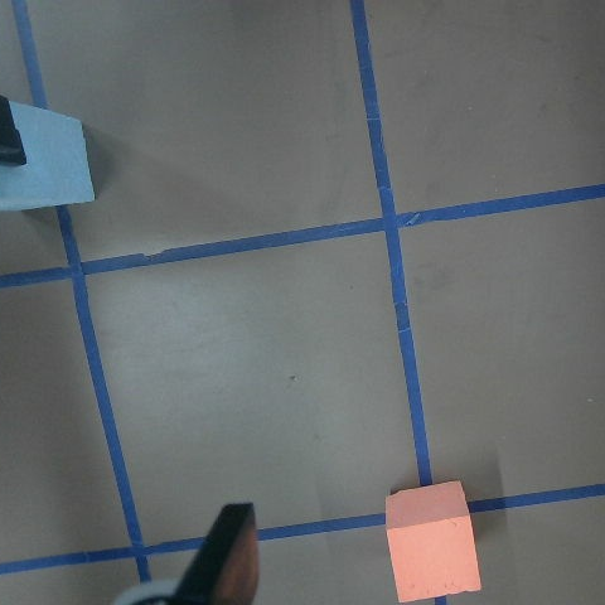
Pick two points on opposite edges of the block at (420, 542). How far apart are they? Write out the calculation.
Real size ≈ 5.9 cm
Endpoints: (390, 548), (473, 534)
Size in pixels = √((473 - 390)² + (548 - 534)²) = 84 px
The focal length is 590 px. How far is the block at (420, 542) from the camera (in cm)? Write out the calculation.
Distance = focal length · real size / size in pixels = 590 · 5.9 / 84 = 41.4 cm
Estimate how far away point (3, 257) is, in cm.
44.0
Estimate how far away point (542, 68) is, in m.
0.415
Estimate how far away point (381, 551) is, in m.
0.474
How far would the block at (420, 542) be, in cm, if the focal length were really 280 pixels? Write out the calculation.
Distance = focal length · real size / size in pixels = 280 · 5.9 / 84 = 19.7 cm
